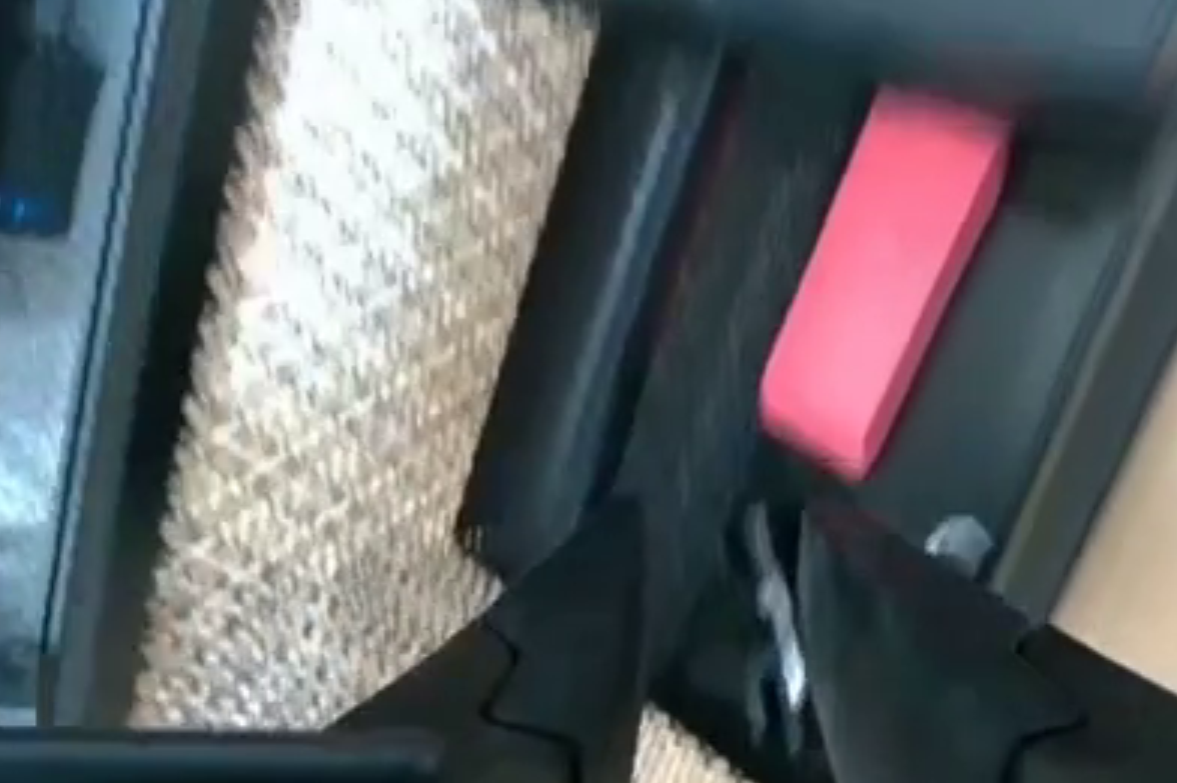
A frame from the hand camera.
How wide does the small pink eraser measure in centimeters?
It's about 2.1 cm across.

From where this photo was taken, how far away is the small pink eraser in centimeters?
It's 13.8 cm away.

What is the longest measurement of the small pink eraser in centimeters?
My estimate is 5.5 cm.

